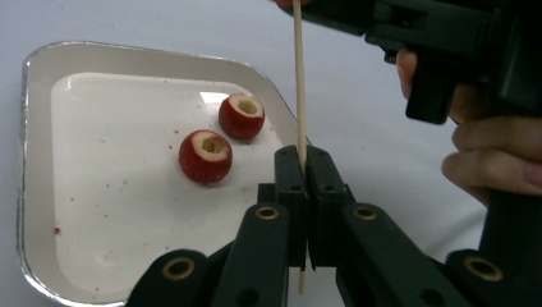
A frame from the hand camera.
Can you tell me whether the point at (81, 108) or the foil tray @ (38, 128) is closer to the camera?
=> The foil tray @ (38, 128)
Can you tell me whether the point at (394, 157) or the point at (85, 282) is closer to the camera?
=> The point at (85, 282)
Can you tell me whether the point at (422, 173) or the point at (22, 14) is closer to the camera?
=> The point at (22, 14)
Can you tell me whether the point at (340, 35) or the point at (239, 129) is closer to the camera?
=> The point at (239, 129)
